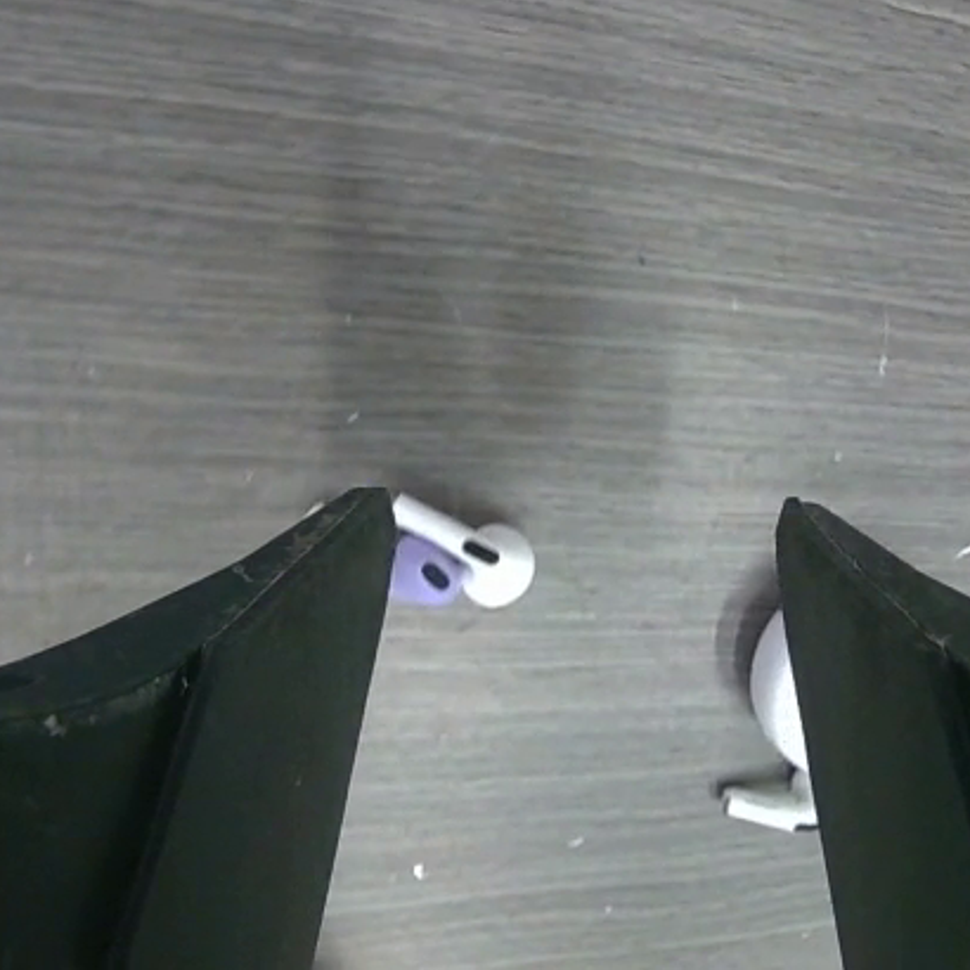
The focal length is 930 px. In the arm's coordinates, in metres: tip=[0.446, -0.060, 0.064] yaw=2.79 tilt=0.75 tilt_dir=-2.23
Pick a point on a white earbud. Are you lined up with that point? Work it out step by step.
White earbud: at (495, 557)
Going straight down, the gripper lands at: (523, 450)
Error right in the image ≈ -0.008 m
Error up in the image ≈ -0.019 m
Image right, in the arm's axes = (cos(yaw), sin(yaw)) = (cos(2.79), sin(2.79)) = (-0.939, 0.344)
Image up, in the arm's axes = (-sin(yaw), cos(yaw)) = (-0.344, -0.939)
Move = error right × image right + error up × image up = -0.008 × (-0.939, 0.344) + (-0.019) × (-0.344, -0.939) = (0.014, 0.015) m
Target = tip + move = (0.446, -0.060) + (0.014, 0.015) = (0.460, -0.045) m
Distance to move = √(0.014² + 0.015²) = 0.021 m
Lined up (within 0.02 m)? 0.021 ≥ 0.02, so no
